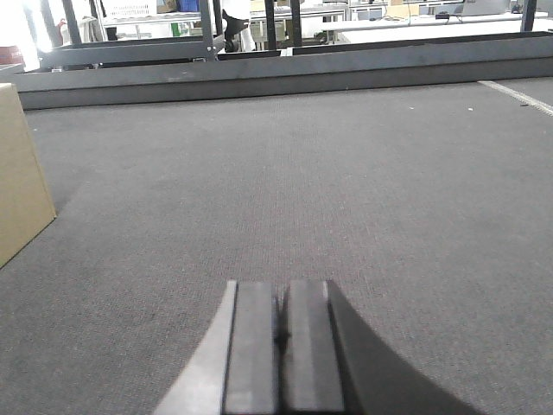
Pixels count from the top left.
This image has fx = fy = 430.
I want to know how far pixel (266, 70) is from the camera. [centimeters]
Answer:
I'd estimate 92.3cm.
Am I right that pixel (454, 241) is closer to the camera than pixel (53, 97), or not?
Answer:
yes
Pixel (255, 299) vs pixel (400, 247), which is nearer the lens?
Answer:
Pixel (255, 299).
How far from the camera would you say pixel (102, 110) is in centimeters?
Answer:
The depth is 96.8cm.
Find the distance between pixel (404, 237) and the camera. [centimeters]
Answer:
Looks like 40.1cm.
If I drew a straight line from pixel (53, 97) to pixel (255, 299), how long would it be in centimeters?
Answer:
About 104.4cm, straight-line.
